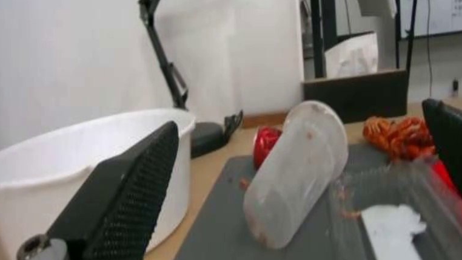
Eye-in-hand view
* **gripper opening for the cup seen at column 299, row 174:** 8 centimeters
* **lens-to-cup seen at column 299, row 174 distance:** 30 centimeters
